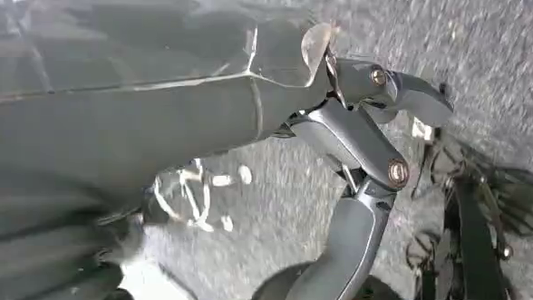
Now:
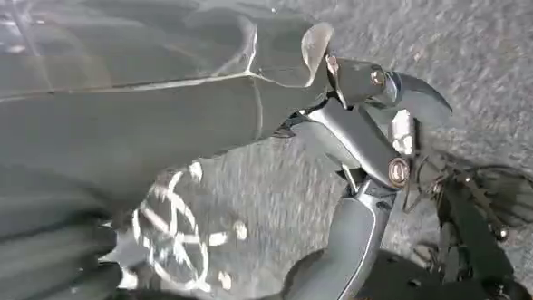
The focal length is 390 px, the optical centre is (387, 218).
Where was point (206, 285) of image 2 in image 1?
[207, 225]
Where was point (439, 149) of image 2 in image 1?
[460, 140]
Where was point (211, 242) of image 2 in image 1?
[217, 188]
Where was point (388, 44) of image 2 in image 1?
[425, 15]
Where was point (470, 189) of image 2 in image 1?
[483, 191]
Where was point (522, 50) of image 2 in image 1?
out of view
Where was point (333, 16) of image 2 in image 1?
out of view
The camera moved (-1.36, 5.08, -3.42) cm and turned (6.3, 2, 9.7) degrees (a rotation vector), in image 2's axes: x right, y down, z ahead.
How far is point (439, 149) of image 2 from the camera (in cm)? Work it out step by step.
Match in image 1: (460, 140)
Lens distortion: small
Corrected for the turn = (460, 140) rotated by (-6.3, -2, -9.7) degrees = (435, 174)
Disparity in y = 174 - 149 = 25 px
Pixels from centre = 174 - 218 = -44 px
Depth = (focal length * move down - pixels from centre * move ahead) / disparity = (390 * 5.08 - (-44) * (-3.42)) / 25 = (1981.2 - 150.48) / 25 = 1830.72 / 25 = 73.2 cm
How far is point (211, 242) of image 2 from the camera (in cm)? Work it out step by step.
Match in image 1: (217, 188)
Lens distortion: small
Corrected for the turn = (217, 188) rotated by (-6.3, -2, -9.7) degrees = (201, 261)
Disparity in y = 261 - 242 = 19 px
Pixels from centre = 261 - 218 = 43 px
Depth = (focal length * move down - pixels from centre * move ahead) / disparity = (390 * 5.08 - 43 * (-3.42)) / 19 = (1981.2 - (-147.06)) / 19 = 2128.26 / 19 = 112.0 cm
